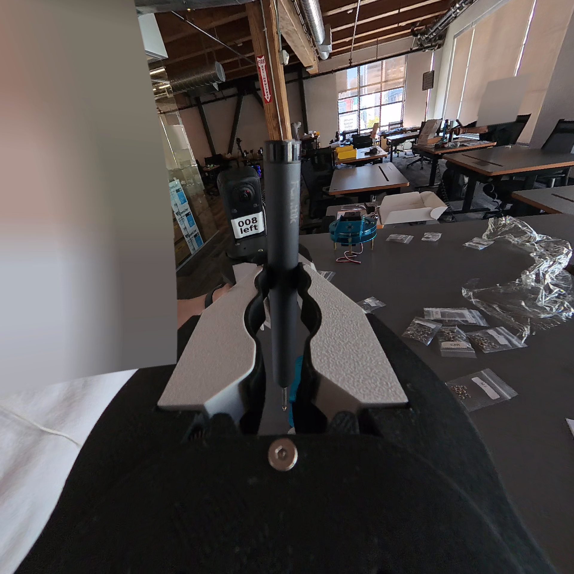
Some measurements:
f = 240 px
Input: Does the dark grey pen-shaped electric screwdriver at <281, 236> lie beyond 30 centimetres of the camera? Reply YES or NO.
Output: NO
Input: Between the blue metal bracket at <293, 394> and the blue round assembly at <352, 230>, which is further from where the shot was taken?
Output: blue round assembly
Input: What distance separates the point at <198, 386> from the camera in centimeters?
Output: 6.8
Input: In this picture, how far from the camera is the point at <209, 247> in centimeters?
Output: 389.9
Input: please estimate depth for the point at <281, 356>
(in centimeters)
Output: 15.5
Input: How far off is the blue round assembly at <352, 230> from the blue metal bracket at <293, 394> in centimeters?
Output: 43.1
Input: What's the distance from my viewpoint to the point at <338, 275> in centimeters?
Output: 57.4
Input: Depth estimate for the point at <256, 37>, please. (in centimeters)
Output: 279.1
